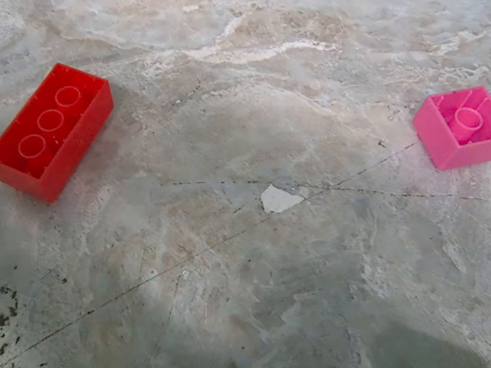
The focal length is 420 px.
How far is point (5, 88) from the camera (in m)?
0.24
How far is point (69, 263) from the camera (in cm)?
19.4
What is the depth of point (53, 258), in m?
0.20
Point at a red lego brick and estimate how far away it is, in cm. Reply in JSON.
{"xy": [34, 158], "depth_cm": 19.8}
